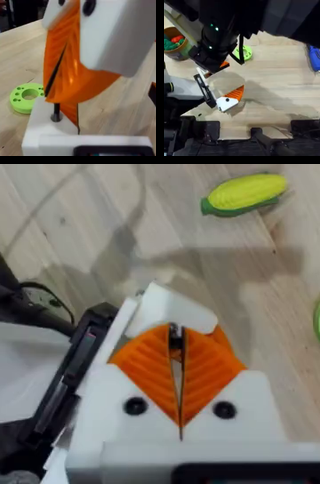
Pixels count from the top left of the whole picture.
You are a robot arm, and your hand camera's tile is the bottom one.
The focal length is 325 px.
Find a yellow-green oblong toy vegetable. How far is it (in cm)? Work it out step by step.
Pixel: (243, 194)
Edges: (201, 208), (285, 180)
Span in the image = √((285 - 201)² + (208 - 180)²) = 89 px
True span ≈ 9.4 cm
Depth = focal length × true span / span in the image = 325 × 9.4 / 89 = 34.3 cm
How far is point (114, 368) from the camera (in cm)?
15.0
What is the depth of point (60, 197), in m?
0.385
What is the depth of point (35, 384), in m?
0.193
